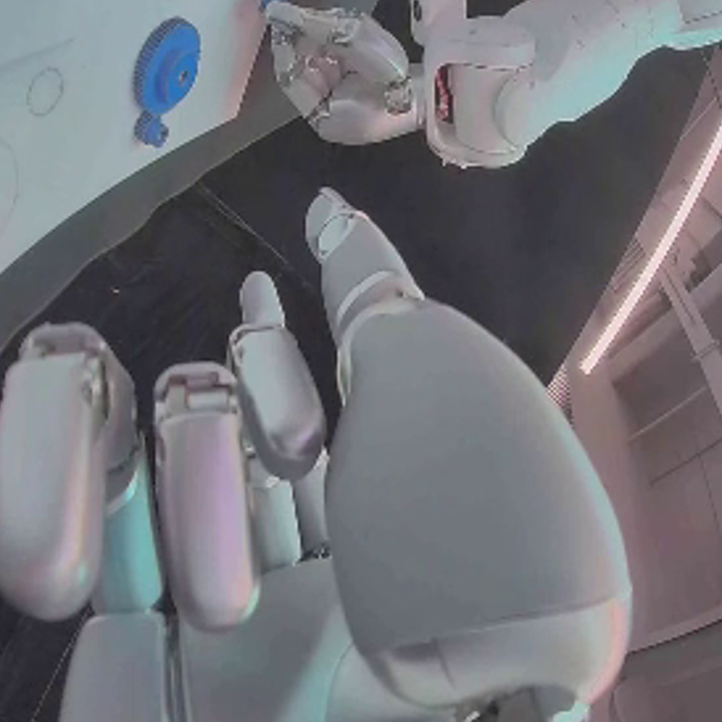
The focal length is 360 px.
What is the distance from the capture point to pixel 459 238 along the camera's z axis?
1036mm

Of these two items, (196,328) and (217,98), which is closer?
(217,98)

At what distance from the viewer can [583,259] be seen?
106.3 centimetres

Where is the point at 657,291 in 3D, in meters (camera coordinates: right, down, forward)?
(2.309, -0.415, 2.178)

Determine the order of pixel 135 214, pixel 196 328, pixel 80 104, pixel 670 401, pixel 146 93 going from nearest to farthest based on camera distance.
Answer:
pixel 80 104 → pixel 146 93 → pixel 135 214 → pixel 196 328 → pixel 670 401

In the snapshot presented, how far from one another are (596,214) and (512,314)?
0.41 m

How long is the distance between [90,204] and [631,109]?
139.8 cm

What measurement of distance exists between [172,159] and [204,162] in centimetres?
7.3

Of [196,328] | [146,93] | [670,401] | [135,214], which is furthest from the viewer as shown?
[670,401]

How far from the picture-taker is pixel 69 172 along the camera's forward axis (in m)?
0.18

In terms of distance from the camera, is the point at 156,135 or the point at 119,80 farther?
the point at 156,135

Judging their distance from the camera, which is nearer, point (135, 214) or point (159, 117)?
point (159, 117)

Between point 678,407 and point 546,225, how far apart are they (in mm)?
2155

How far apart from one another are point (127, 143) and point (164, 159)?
6.8 centimetres

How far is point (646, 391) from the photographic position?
2255 mm

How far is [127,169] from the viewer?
0.794ft

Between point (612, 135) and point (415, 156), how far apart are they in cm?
68.2

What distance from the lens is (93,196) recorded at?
0.712 feet

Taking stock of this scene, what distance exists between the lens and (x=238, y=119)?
38.4 cm

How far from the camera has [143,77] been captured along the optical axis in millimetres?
182

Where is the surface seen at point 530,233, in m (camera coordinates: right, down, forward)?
(0.542, -0.323, 1.028)

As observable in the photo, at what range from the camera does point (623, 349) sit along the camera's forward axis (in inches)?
91.18

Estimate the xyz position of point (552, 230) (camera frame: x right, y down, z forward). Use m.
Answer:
(0.620, -0.335, 1.024)
